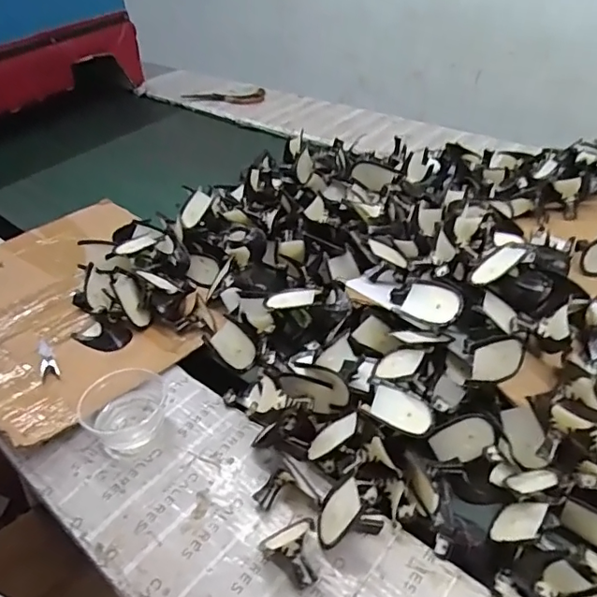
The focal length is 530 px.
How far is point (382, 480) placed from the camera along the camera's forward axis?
19.76 inches

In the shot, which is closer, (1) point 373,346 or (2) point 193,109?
(1) point 373,346

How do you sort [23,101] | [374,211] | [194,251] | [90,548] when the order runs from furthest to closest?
1. [23,101]
2. [194,251]
3. [374,211]
4. [90,548]

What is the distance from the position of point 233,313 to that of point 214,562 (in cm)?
31.1

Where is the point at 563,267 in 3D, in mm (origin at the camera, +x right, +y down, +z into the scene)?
(307, -36, 613)

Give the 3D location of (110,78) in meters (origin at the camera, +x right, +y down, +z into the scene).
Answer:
(-0.495, -0.581, 1.398)

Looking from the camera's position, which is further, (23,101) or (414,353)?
(23,101)

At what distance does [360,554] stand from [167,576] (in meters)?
0.169

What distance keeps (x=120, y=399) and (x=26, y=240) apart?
1.481 ft

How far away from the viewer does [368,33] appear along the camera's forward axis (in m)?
1.952

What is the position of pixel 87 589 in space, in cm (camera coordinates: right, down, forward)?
(-43.5, 59.9, 109.4)

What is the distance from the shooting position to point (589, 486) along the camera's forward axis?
45.9 cm

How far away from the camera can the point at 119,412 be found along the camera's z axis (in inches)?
23.30

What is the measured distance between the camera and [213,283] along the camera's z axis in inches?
29.70

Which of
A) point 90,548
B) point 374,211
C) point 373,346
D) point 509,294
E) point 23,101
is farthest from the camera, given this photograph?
point 23,101

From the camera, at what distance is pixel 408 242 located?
2.289 ft

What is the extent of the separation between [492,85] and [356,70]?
0.565 meters

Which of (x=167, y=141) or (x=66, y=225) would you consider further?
(x=167, y=141)

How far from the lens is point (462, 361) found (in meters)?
0.573

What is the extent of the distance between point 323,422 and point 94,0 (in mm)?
1484

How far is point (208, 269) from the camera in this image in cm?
77.7

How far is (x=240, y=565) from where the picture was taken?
18.13 inches

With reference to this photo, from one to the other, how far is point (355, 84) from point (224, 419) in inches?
71.02
